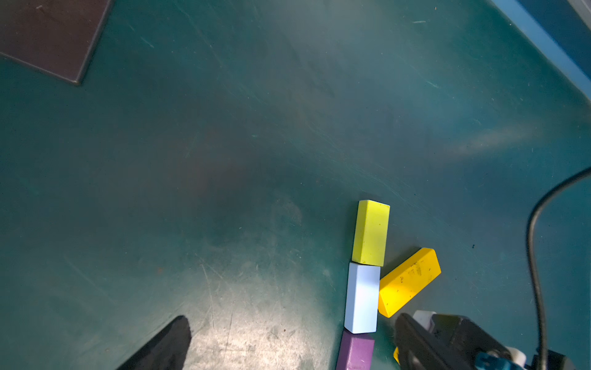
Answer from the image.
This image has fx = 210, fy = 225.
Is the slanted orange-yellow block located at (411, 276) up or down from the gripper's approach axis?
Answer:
down
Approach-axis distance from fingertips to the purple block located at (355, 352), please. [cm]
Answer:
4.8 centimetres
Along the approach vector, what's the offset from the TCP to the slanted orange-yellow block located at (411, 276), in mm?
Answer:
102 millimetres
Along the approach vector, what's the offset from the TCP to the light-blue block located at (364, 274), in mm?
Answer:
84 millimetres
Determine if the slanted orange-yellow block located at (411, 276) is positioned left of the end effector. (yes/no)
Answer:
no
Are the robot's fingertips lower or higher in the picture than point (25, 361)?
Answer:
higher
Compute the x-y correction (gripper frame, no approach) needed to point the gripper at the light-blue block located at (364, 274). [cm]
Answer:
right 6.9 centimetres, then down 6.4 centimetres
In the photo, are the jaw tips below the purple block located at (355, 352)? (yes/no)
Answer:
no
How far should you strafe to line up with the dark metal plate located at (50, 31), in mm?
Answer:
left 157 millimetres
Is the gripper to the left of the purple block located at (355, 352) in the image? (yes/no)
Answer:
yes
